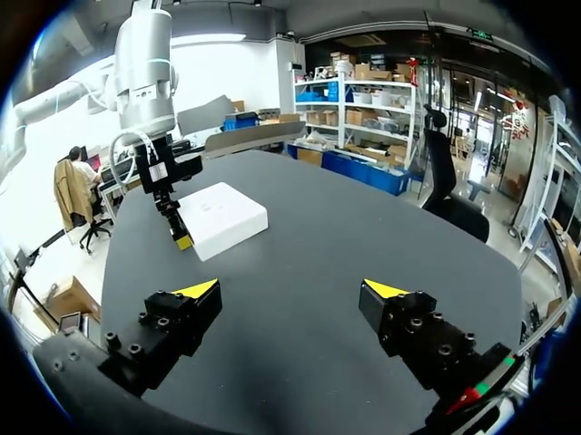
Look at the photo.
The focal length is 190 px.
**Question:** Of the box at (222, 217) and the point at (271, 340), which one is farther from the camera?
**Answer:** The box at (222, 217).

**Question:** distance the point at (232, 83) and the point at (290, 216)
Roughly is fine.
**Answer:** About 141 in.

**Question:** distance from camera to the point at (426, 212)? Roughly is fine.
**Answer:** About 15 in.

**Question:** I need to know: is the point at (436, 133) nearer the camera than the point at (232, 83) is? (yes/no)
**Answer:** Yes.

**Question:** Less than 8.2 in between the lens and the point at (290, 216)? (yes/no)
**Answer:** No.

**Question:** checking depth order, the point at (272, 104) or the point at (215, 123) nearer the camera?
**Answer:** The point at (215, 123).

